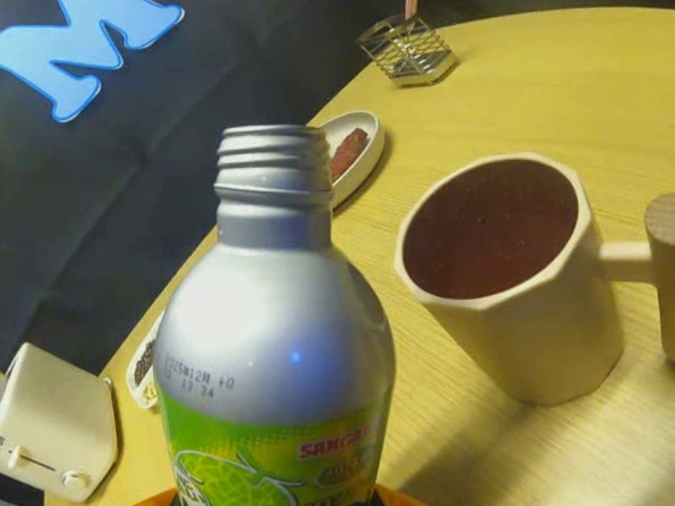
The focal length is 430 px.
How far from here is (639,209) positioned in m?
0.224

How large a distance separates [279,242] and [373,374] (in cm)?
3.8

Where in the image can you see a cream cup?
(517, 283)

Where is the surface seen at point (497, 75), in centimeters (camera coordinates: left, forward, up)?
(-18.4, 43.2, 23.6)

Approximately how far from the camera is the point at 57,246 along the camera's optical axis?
59.6 cm

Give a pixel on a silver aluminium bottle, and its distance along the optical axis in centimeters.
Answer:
(274, 362), 8.0 centimeters

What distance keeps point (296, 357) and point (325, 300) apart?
0.049 ft

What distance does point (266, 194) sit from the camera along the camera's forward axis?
0.286ft

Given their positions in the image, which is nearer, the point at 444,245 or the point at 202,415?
the point at 202,415

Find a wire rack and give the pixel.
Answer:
[407,49]

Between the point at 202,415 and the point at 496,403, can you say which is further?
the point at 496,403

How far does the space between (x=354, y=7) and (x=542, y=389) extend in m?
0.885

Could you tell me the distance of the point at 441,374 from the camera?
239 mm

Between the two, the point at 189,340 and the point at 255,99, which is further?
the point at 255,99

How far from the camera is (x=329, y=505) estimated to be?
3.56 inches

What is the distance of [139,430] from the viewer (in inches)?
16.34

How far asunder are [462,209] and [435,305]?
2.46 inches

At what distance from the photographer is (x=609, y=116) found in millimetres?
285

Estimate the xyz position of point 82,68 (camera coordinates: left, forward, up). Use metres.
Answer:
(0.398, 0.571, 0.380)

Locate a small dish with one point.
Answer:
[354,155]

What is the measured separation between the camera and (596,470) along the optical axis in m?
0.148

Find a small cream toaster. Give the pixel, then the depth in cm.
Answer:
[48,435], 33.7 cm
